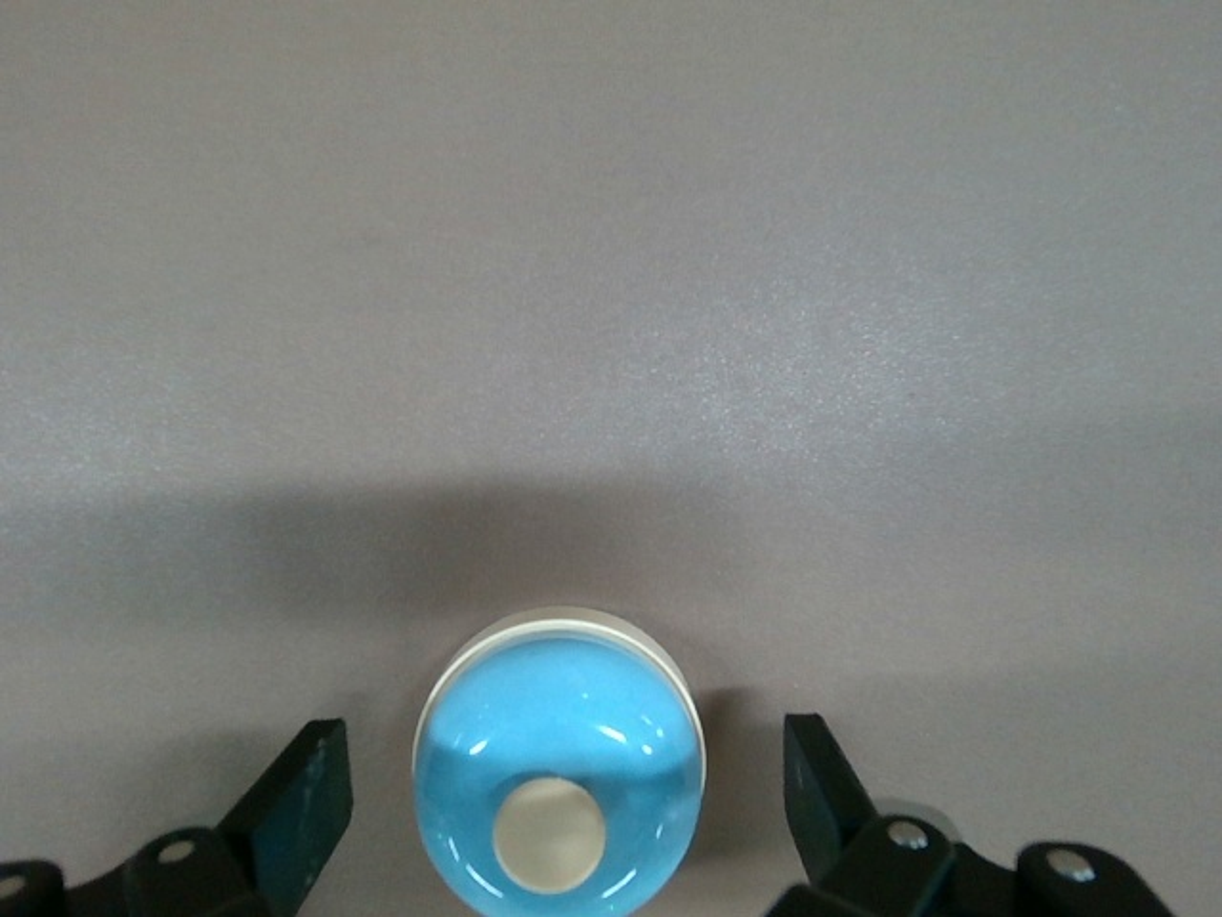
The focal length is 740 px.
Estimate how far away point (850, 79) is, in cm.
16.9
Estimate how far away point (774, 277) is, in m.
0.169
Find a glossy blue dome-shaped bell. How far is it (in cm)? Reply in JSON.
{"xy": [558, 759], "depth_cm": 13.5}
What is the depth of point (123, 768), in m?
0.168
